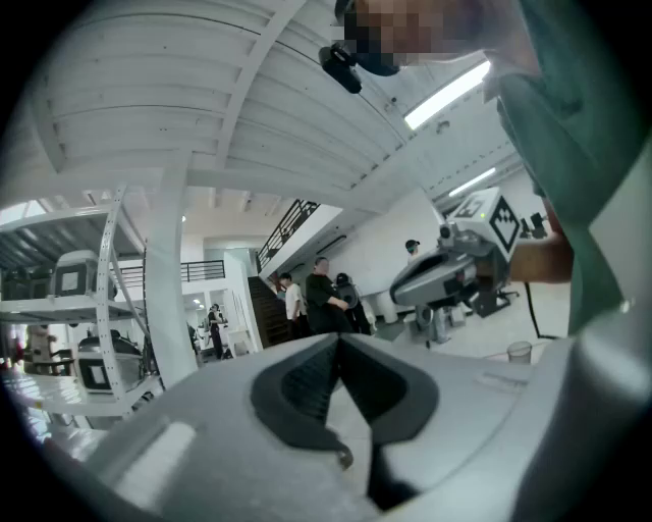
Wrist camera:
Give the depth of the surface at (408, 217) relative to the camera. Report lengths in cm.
About 338.2 cm from the camera.

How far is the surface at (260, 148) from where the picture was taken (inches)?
Depth: 56.9 in.

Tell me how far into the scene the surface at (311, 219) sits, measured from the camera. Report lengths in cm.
About 362.8 cm from the camera.

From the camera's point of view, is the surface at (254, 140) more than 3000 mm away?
Nope.

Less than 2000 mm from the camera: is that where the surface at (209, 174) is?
Yep.

